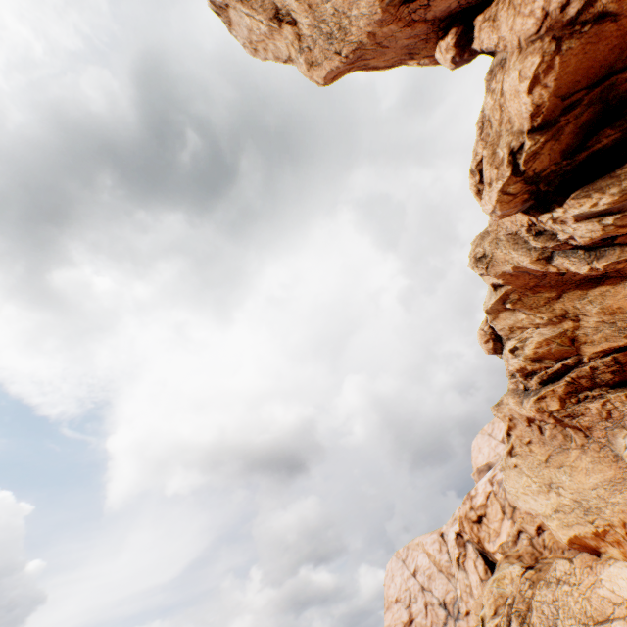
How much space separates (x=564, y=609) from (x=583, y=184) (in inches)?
1533

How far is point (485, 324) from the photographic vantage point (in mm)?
31719

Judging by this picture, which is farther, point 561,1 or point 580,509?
point 580,509

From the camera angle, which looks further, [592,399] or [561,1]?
[592,399]

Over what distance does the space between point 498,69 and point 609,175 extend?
641 centimetres

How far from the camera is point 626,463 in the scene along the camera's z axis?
2550cm

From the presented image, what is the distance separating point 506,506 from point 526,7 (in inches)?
2416

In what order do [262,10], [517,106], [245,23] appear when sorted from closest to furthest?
[517,106] → [262,10] → [245,23]

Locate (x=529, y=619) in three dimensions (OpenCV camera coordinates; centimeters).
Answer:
(2168, 3073, 3147)

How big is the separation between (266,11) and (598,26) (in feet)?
50.7

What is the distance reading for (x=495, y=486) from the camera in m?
52.6

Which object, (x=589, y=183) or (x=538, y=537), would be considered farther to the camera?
(x=538, y=537)

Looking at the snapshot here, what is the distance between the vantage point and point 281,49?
65.7ft

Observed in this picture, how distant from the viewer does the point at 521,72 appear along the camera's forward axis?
10734mm

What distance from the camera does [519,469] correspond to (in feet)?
124

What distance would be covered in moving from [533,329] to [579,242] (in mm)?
15061

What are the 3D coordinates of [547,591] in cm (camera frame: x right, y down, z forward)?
(2358, 2803, 3164)

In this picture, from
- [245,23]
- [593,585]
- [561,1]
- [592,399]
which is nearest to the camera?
[561,1]

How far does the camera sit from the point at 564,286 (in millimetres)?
21938

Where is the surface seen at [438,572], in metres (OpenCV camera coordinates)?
(27.84, 57.76, 69.88)

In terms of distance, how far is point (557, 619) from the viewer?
29.4 m

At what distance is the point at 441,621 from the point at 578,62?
9279 cm

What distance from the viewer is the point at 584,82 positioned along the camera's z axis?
10.2m
